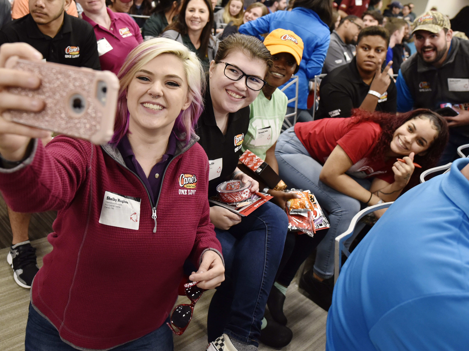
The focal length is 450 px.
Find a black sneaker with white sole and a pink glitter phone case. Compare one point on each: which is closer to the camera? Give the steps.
Black sneaker with white sole: pixel (23, 263), depth ≈ 155.4 cm
Pink glitter phone case: pixel (70, 101), depth ≈ 57.4 cm
Comparison: 57.4 < 155.4
Answer: pink glitter phone case
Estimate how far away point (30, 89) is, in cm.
58.2
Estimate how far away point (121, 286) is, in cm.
92.3
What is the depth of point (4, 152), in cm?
62.5
